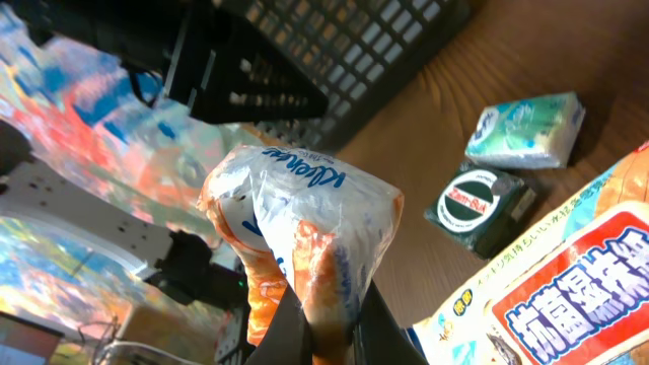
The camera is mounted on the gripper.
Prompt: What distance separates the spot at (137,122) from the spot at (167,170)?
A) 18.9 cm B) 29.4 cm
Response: A

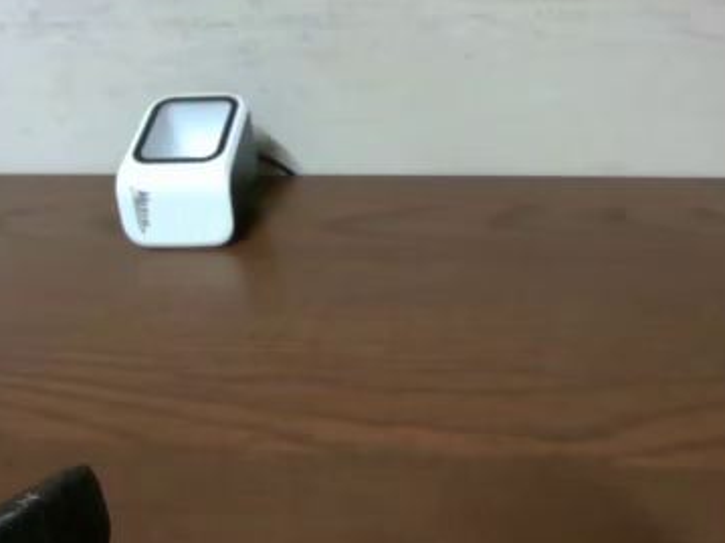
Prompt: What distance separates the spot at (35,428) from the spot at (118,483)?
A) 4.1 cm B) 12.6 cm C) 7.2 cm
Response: C

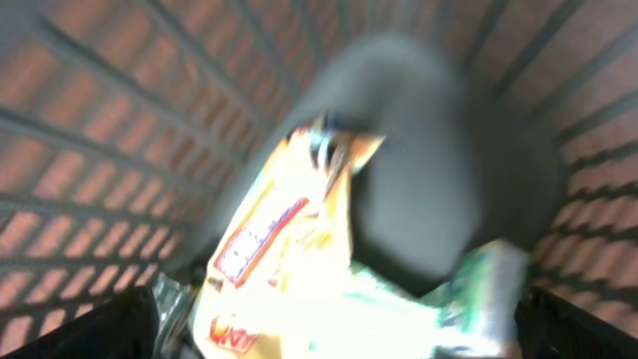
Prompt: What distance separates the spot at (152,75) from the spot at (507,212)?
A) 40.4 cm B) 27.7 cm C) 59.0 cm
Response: B

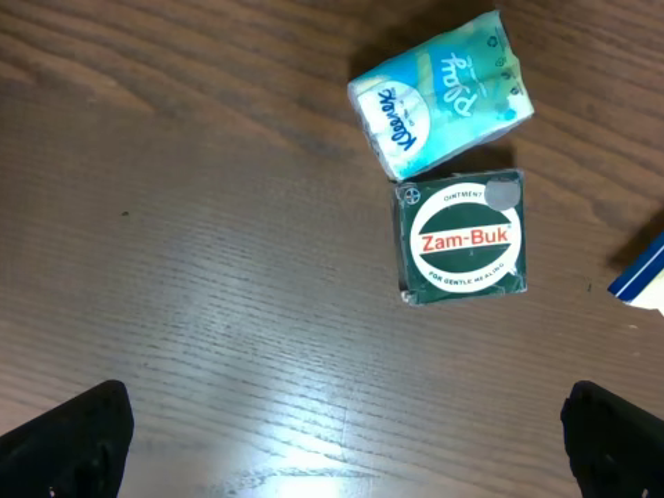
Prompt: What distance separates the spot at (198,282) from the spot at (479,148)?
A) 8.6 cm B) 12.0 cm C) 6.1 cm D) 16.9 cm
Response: D

